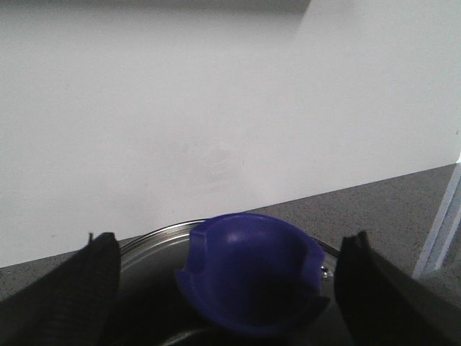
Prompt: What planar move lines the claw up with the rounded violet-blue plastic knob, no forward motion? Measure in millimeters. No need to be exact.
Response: Right: 8 mm, then down: 22 mm

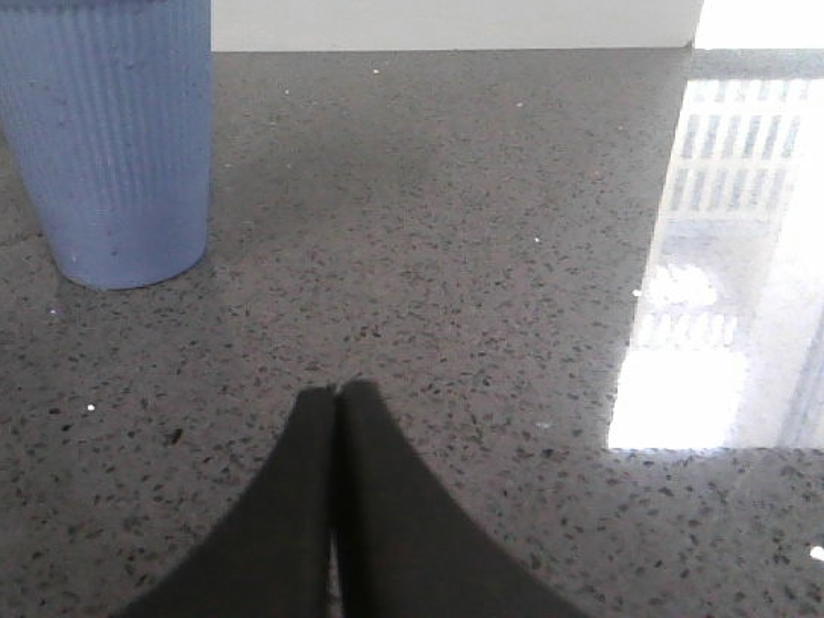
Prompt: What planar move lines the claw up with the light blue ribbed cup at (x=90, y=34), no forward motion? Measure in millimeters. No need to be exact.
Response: Left: 72 mm, then up: 50 mm

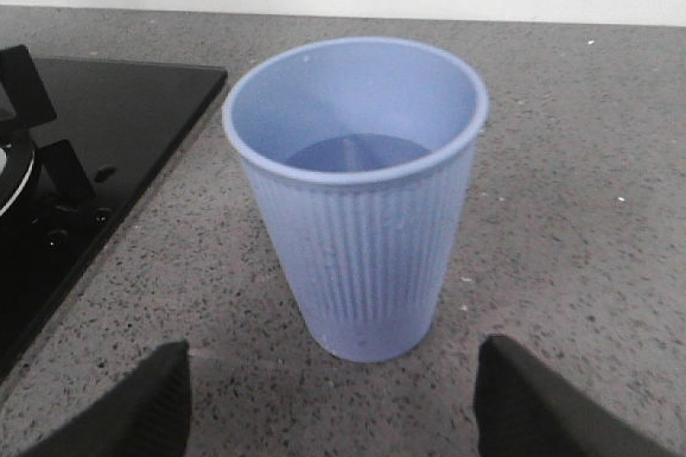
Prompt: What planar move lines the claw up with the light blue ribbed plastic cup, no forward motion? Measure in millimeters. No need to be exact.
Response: Right: 7 mm, then up: 8 mm

